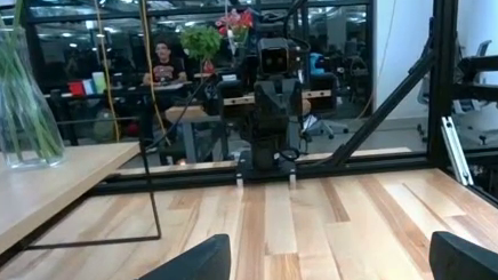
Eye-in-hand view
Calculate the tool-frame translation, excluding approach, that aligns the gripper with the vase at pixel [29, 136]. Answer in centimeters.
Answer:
30.5cm left, 3.1cm down
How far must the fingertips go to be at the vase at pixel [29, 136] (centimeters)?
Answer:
42.5cm
